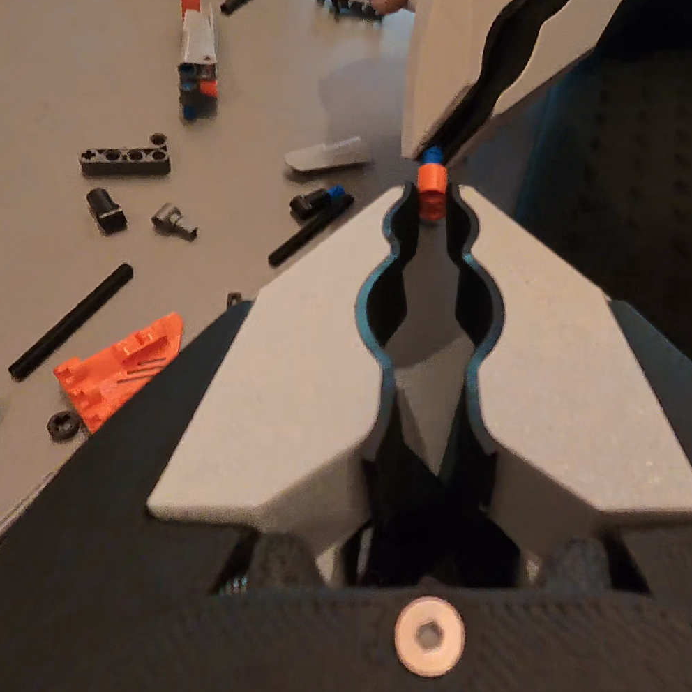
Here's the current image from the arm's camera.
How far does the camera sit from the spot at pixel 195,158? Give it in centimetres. 23.9 centimetres
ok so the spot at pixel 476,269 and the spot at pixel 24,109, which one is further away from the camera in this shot The spot at pixel 24,109
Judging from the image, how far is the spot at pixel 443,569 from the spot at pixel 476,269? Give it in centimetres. 10.3 centimetres
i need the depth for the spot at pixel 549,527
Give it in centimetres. 6.8 centimetres
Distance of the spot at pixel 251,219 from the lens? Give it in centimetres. 23.0 centimetres
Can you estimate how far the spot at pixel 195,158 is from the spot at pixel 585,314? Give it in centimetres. 19.8 centimetres
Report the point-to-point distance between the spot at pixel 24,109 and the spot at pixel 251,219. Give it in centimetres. 10.2 centimetres
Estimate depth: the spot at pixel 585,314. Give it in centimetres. 8.7 centimetres
